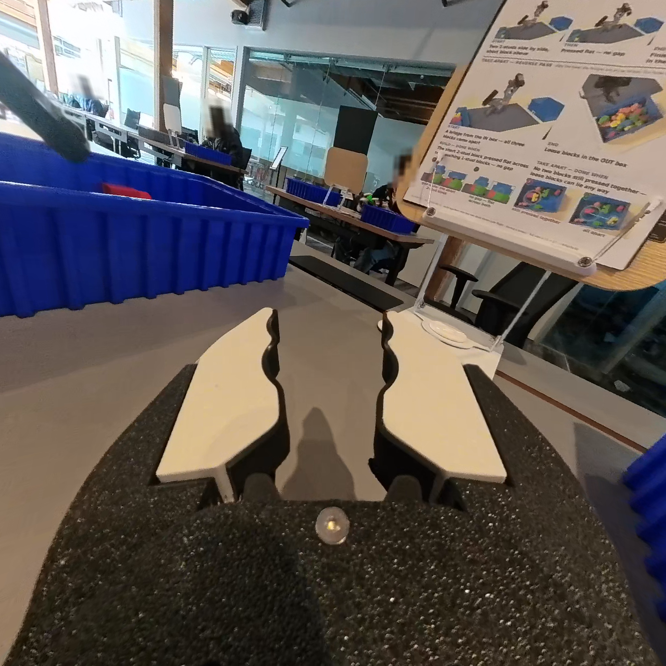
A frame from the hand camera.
is the surface at (382, 18) closer than 2.1 m to the camera no
the surface at (384, 81) further than 3 m from cam yes
Length of the straight line joining the surface at (348, 88) and the surface at (245, 643)? Tell me briefly. It comes to 5.250 m.
Looking at this photo, what's the depth of the surface at (245, 643)? Tell me briefly. The surface at (245, 643) sits about 0.037 m away.
